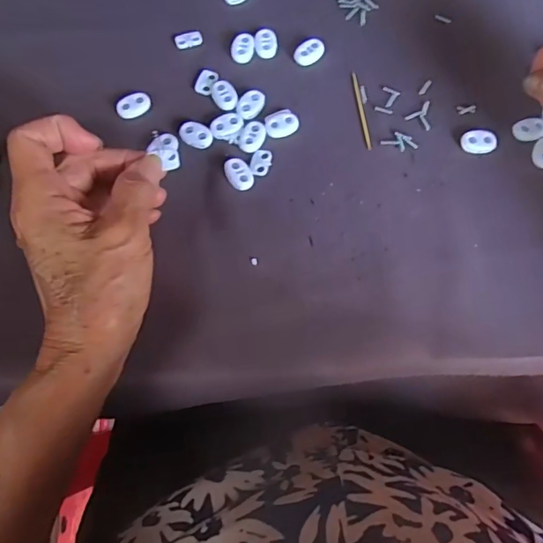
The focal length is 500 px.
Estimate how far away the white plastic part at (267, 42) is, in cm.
35.5
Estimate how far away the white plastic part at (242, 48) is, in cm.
35.3
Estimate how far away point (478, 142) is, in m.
0.330
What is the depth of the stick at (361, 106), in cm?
34.1
